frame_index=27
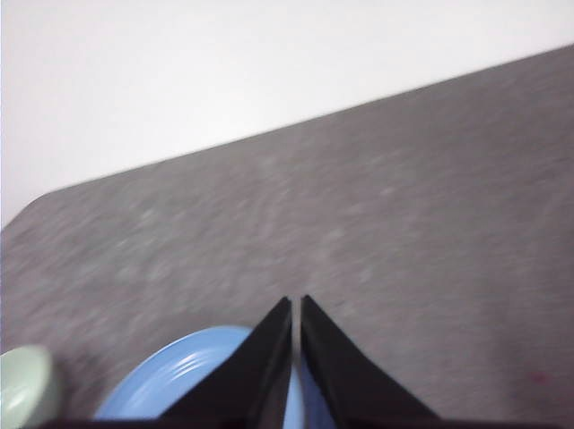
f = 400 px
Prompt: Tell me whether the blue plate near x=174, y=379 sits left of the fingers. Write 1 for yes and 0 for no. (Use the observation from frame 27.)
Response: 1

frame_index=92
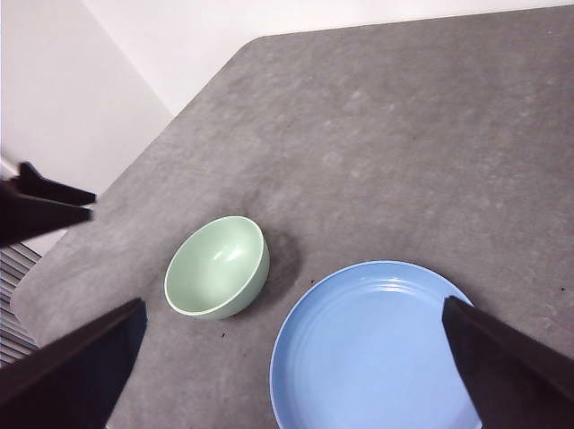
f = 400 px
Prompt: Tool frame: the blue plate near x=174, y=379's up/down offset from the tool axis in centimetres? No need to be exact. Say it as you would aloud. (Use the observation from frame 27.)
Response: Down by twenty-one centimetres

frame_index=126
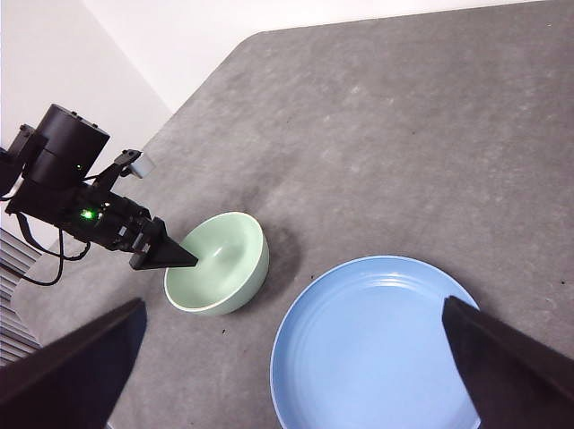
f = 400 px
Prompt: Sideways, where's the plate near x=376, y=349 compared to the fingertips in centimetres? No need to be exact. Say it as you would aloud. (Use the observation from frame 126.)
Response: Right by eight centimetres

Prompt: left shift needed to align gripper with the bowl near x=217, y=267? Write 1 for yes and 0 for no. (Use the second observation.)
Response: 1

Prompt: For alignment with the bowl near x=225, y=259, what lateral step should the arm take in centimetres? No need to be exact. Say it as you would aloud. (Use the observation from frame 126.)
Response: Left by nine centimetres

